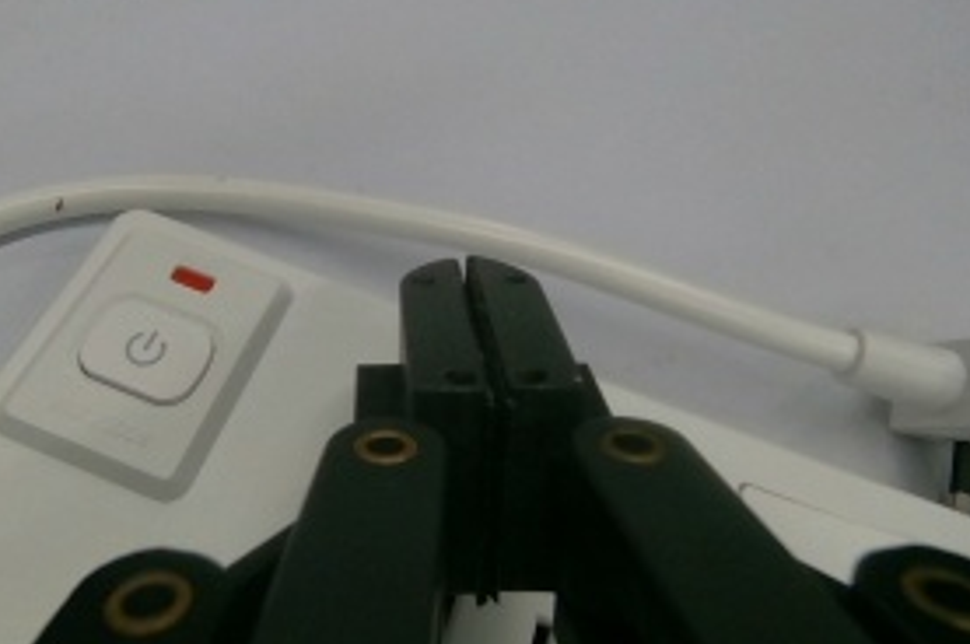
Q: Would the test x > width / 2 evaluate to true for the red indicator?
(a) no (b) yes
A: (a) no
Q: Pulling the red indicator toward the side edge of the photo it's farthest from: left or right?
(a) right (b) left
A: (a) right
